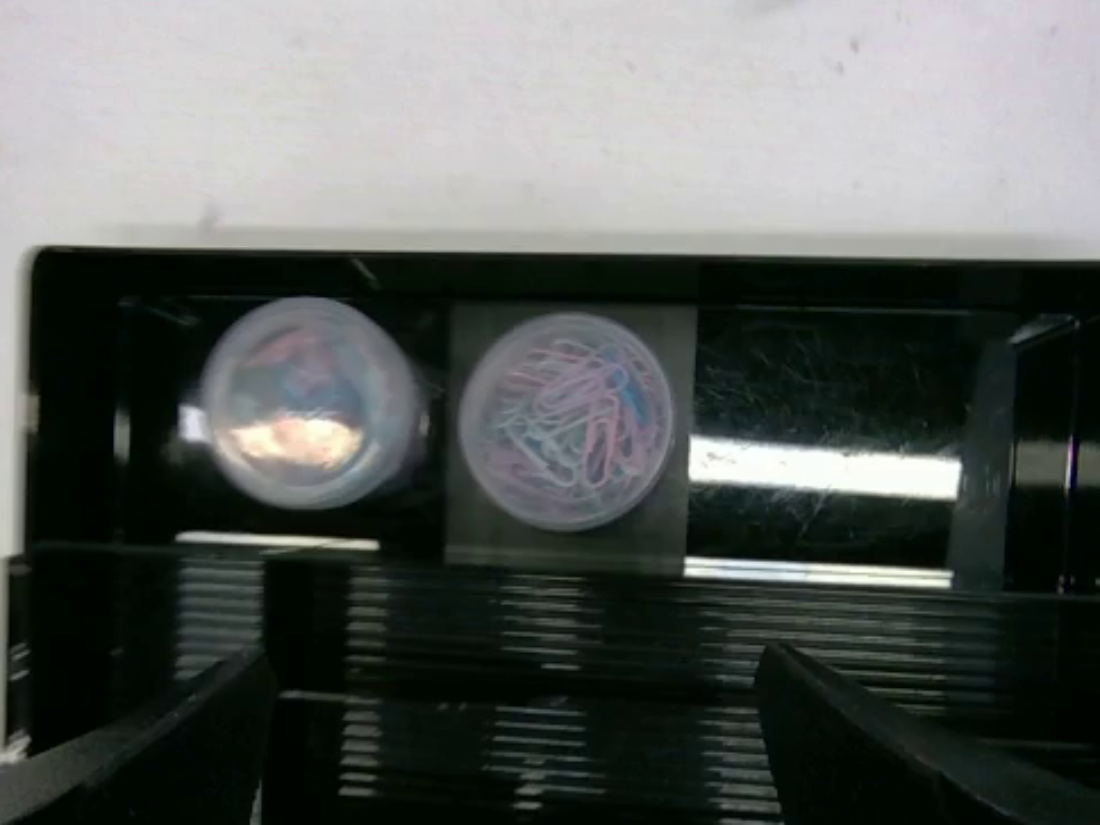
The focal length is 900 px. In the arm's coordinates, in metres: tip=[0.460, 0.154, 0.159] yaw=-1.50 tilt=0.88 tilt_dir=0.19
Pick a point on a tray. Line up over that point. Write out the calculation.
Tray: pixel (596, 271)
Where the gripper would land: (578, 592)
Gap right in the image ≈ 0.008 m
Gap up in the image ≈ 0.093 m
Image right, in the arm's axes = (cos(yaw), sin(yaw)) = (cos(-1.50), sin(-1.50)) = (0.071, -0.997)
Image up, in the arm's axes = (-sin(yaw), cos(yaw)) = (0.997, 0.071)
Move = gap right · image right + gap up · image up = 0.008 · (0.071, -0.997) + 0.093 · (0.997, 0.071) = (0.093, -0.001) m
New position = tip + move = (0.460, 0.154) + (0.093, -0.001) = (0.553, 0.153) m
Distance to move = √(0.093² + (-0.001)²) = 0.093 m
Lined up before the move (within 0.02 m)? 0.093 ≥ 0.02, so no
